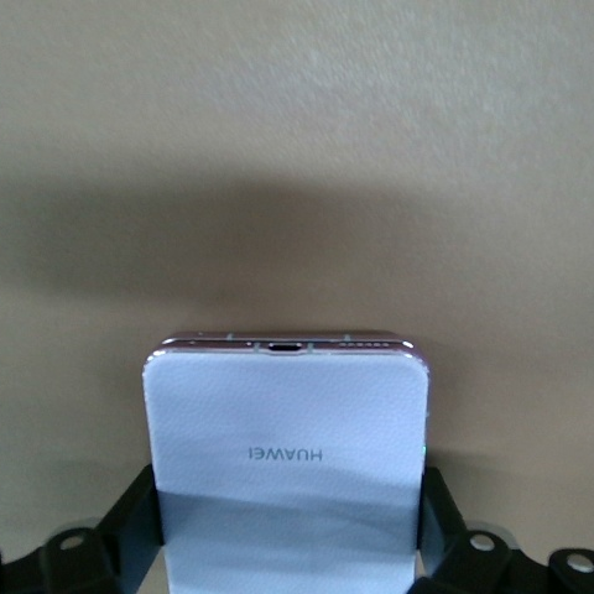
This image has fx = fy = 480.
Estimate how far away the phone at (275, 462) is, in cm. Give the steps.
True span ≈ 7.1 cm
Endpoints: (154, 462), (423, 462)
Apparent span = 423 - 154 = 269 px
Distance from the camera = focal length × true span / apparent span = 480 × 7.1 / 269 = 12.7 cm
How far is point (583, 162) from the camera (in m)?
0.12
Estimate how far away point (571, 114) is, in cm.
11.6
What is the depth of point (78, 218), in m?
0.12
